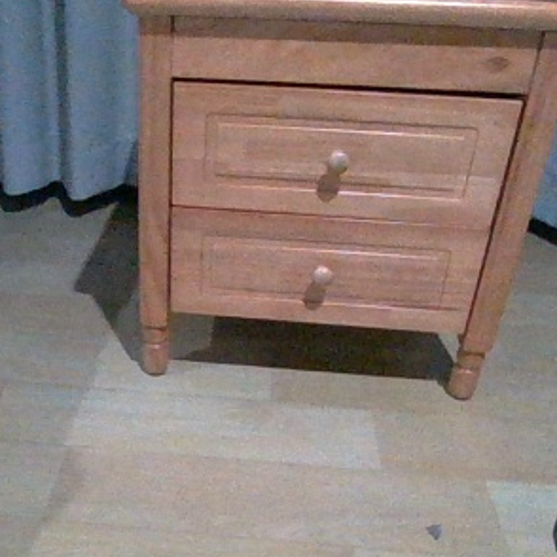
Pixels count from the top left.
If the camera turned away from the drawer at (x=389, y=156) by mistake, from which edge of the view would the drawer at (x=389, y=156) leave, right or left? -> Right
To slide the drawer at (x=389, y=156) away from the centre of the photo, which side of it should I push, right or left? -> Left
